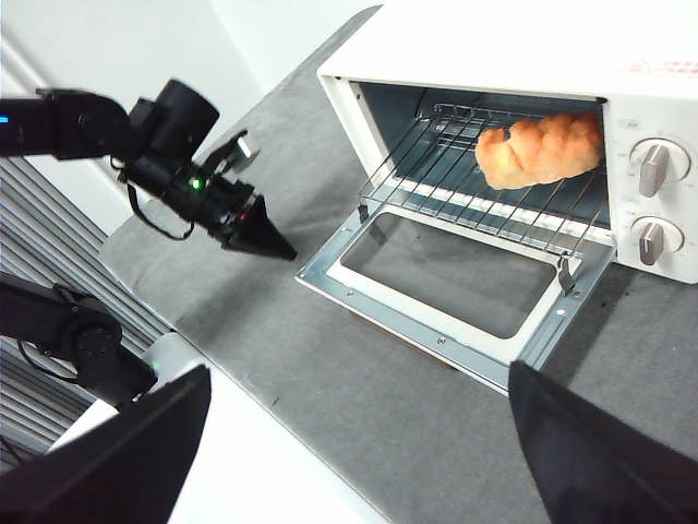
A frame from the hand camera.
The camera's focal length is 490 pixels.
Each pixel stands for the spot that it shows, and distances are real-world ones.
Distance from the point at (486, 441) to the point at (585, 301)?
146 mm
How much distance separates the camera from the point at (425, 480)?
407 mm
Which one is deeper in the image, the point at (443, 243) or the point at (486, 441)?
The point at (443, 243)
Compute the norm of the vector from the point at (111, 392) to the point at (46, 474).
545 mm
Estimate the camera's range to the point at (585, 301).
427 mm
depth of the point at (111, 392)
556 mm
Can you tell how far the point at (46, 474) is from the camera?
75 mm
